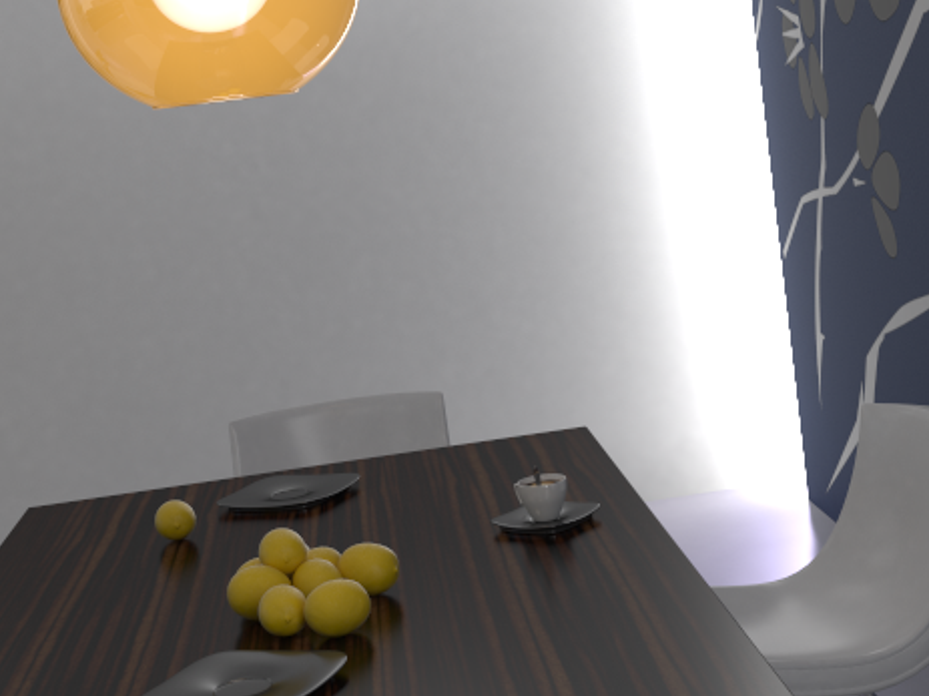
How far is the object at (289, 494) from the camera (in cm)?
332.9
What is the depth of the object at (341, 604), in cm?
243.5
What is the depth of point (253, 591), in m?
2.512
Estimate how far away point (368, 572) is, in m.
2.575
